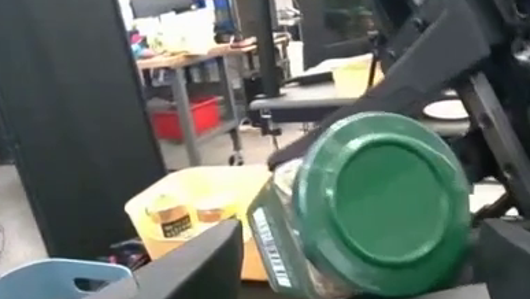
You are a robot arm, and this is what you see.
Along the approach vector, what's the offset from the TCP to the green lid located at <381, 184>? The green lid located at <381, 184>: 0.6 centimetres.
